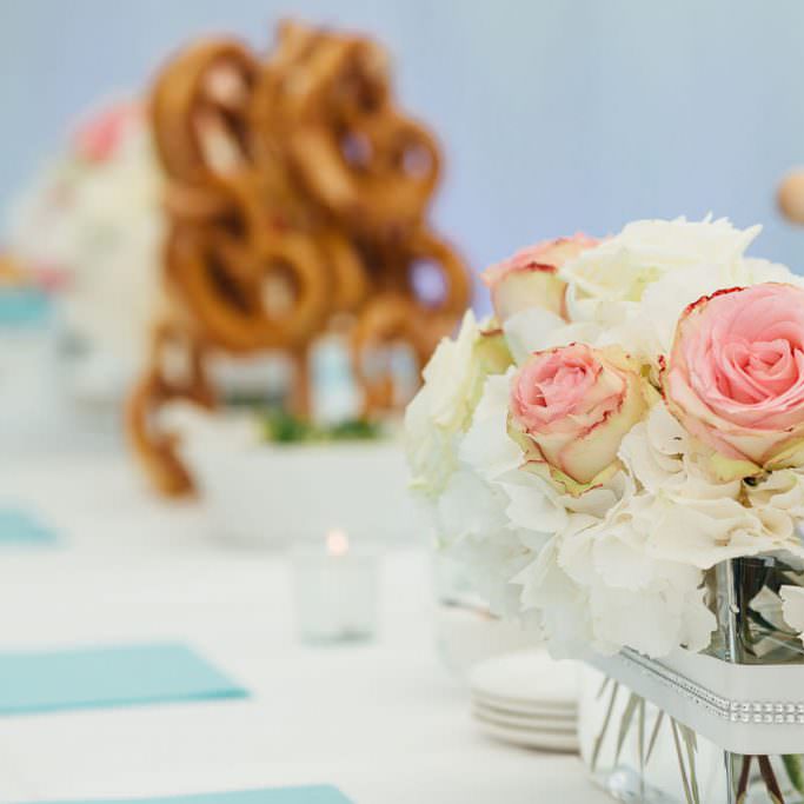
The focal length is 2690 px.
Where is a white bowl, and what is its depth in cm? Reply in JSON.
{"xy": [296, 486], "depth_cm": 213.0}
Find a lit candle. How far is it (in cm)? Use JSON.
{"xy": [337, 591], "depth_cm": 172.4}
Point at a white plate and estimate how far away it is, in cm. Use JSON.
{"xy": [525, 682], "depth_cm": 145.9}
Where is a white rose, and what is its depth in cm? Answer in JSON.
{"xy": [650, 259], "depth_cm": 129.7}
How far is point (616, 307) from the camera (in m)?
1.29
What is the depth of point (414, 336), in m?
2.34
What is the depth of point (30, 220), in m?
3.07
